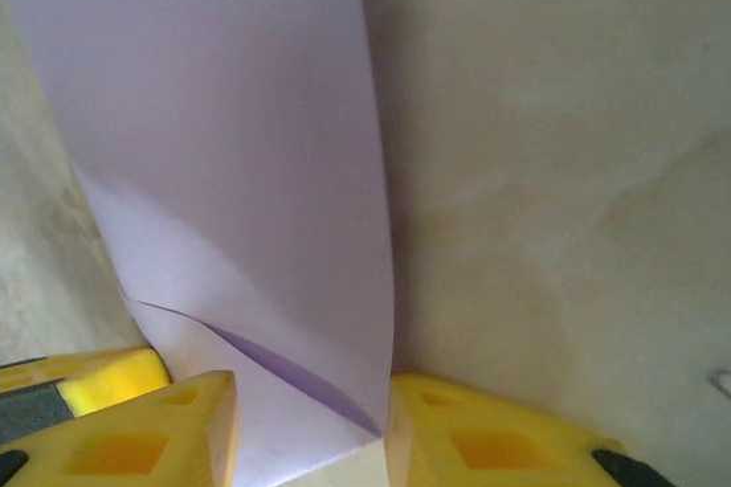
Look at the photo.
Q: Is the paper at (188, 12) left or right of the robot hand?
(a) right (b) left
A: b
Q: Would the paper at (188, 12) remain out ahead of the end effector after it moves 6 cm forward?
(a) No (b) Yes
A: a
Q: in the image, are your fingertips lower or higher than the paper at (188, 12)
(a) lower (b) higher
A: a
